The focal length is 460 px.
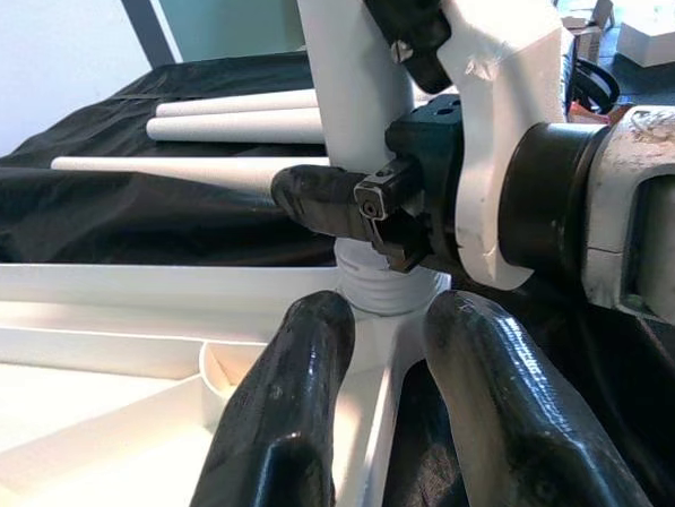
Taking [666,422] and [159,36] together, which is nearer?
[666,422]

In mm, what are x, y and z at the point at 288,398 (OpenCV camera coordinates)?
(-7, 20, 64)

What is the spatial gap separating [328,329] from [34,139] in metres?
0.688

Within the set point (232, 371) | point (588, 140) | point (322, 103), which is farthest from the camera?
point (232, 371)

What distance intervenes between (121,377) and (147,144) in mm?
365

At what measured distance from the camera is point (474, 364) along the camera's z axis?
73mm

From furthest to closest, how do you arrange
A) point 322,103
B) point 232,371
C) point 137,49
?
point 137,49, point 232,371, point 322,103

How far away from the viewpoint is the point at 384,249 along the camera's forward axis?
15.7cm

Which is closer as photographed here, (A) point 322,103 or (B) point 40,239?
(A) point 322,103

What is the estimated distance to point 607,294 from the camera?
0.124 meters

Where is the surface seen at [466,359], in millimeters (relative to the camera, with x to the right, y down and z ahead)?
(22, 18, 76)

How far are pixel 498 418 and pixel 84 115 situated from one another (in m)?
0.754

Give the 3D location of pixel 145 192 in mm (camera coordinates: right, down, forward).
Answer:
(-150, -47, 363)

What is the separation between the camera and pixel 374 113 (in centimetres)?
16.0

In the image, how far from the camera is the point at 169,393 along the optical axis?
0.202 m

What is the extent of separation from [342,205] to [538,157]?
0.222 ft

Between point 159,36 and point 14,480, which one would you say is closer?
point 14,480

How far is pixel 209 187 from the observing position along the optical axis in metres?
0.354

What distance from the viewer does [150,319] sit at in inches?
10.85

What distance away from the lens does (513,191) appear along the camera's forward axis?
5.09 inches

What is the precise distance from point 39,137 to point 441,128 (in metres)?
0.657

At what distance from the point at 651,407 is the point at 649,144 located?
130 mm

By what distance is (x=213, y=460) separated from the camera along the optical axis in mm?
61
